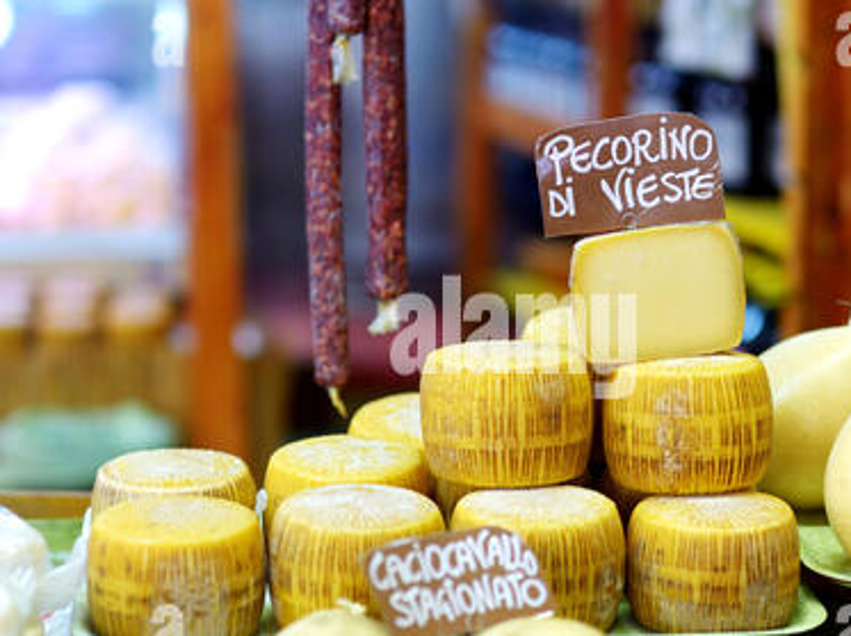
**Question:** What's the span of the stack of cheese wheel at pixel (685,429) along its longest direction? Reply in plain English.
**Answer:** It's 0.30 m long.

**Question:** Width across the cheese wheel at pixel (712,564), please. Reply in plain English.
**Answer:** Probably around 0.12 m.

**Question:** Need the handwritten sign at pixel (455,582)'s length. Reply in plain English.
**Answer:** It's about 0.11 m long.

**Question:** How far is the cheese wheel at pixel (712,564) from where the picture was taken? Reply in plain English.
**Answer:** The cheese wheel at pixel (712,564) sits about 1.33 m away.

